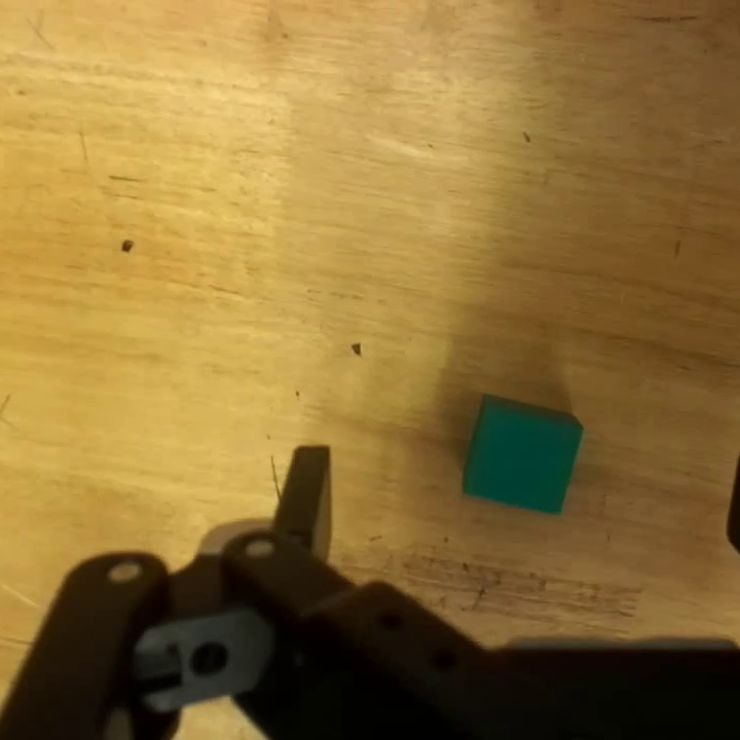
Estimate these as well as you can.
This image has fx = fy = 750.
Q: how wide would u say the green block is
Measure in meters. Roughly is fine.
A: 0.03
